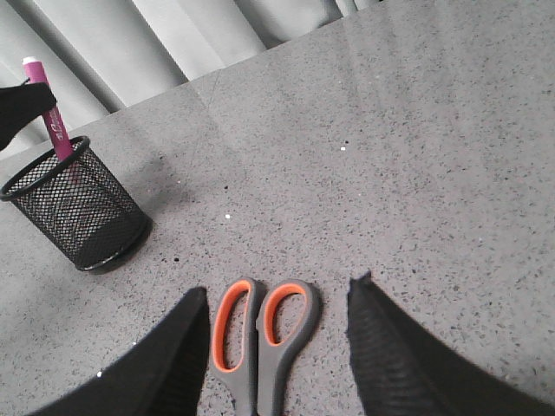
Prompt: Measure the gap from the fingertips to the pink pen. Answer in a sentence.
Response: I'd put it at 372 mm.

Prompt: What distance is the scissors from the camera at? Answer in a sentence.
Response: The camera is 258 mm from the scissors.

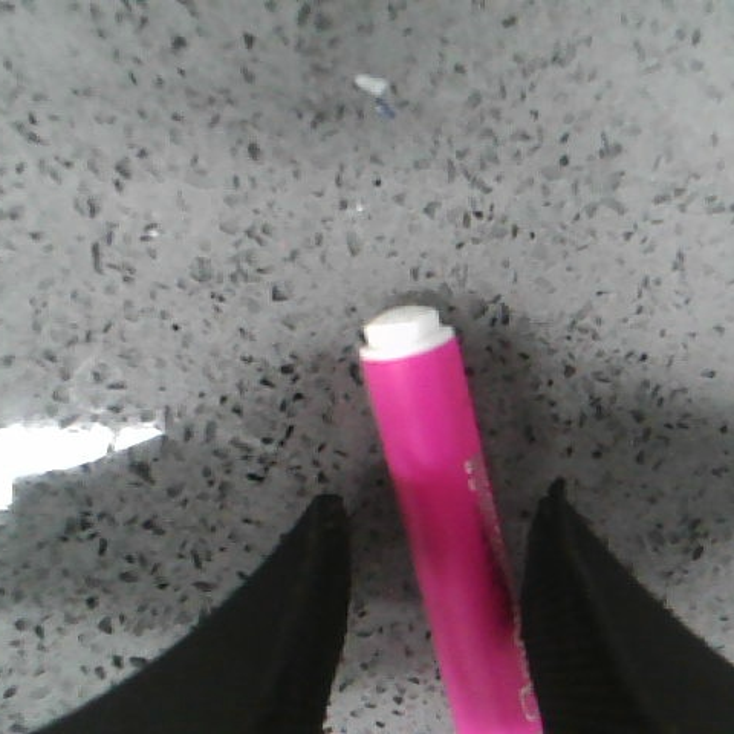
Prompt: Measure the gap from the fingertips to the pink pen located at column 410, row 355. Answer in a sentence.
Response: I'd put it at 31 mm.

